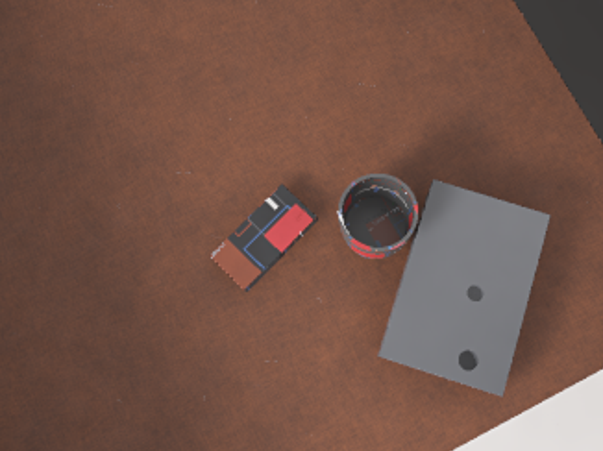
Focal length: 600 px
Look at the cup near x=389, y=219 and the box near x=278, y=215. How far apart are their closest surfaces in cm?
About 3.0 cm
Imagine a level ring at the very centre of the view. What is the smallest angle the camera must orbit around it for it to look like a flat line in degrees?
About 77 degrees
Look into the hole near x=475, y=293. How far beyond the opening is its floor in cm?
About 0.9 cm
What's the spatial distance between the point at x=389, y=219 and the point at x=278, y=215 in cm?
About 13.9 cm
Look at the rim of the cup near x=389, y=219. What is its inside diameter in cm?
About 8.2 cm
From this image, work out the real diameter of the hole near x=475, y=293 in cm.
About 1.9 cm
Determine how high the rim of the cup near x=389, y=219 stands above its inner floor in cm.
About 7.6 cm
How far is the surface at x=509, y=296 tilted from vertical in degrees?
About 90 degrees
